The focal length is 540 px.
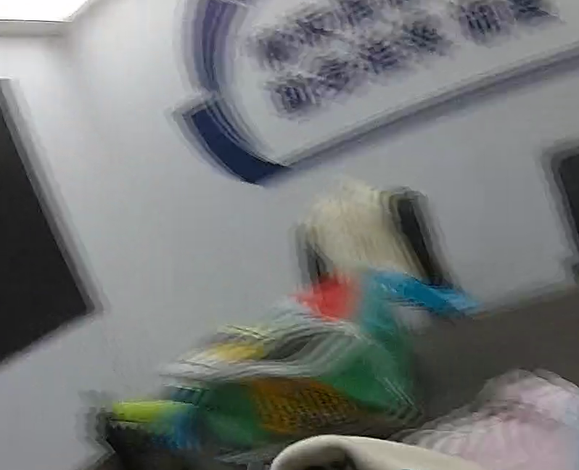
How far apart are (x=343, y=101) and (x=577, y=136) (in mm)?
1123

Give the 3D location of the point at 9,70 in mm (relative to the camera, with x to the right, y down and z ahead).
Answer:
(-1587, -1026, 2749)

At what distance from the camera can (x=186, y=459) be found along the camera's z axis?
79.9 cm

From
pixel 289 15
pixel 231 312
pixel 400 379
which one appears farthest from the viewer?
pixel 231 312

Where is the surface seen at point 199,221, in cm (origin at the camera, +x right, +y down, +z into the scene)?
(-51.6, -8.4, 309.5)

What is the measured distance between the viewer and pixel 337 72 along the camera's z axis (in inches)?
102.47

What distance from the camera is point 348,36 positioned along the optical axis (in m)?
2.540

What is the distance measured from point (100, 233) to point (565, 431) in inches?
112.51

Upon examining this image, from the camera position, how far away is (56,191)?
2781 millimetres

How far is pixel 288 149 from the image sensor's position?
109.91 inches

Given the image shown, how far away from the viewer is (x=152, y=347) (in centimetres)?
296.5

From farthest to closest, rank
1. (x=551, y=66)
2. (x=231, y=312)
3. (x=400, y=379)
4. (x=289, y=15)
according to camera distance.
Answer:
(x=231, y=312)
(x=289, y=15)
(x=551, y=66)
(x=400, y=379)

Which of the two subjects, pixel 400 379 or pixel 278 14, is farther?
pixel 278 14

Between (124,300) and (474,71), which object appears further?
(124,300)

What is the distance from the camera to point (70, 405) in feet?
7.705

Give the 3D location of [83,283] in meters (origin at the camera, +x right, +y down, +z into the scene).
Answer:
(-1.086, 0.225, 2.717)

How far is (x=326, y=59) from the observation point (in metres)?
2.607

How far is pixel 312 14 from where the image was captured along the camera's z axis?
2.580m

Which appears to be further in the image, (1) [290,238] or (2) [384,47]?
(1) [290,238]

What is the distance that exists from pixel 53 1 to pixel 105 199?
134.4cm

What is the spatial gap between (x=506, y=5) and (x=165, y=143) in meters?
1.978

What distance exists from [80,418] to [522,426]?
2404 millimetres

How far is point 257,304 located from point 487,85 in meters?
1.702
